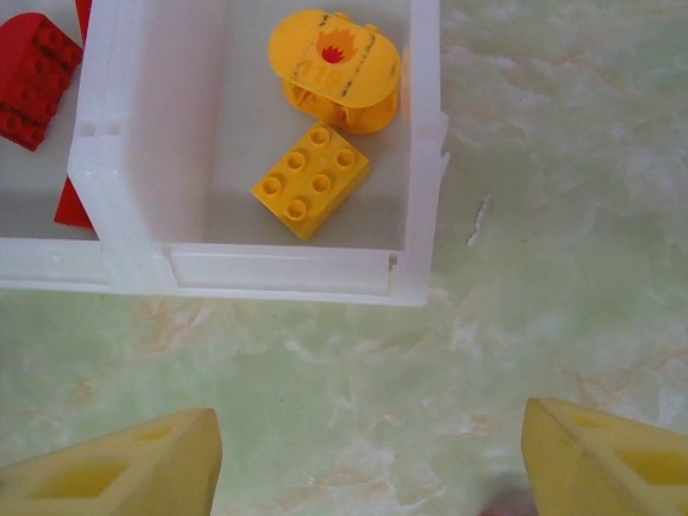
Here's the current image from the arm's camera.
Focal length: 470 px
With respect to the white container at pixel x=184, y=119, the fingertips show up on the right side of the frame.
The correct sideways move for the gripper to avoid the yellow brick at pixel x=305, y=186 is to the right.
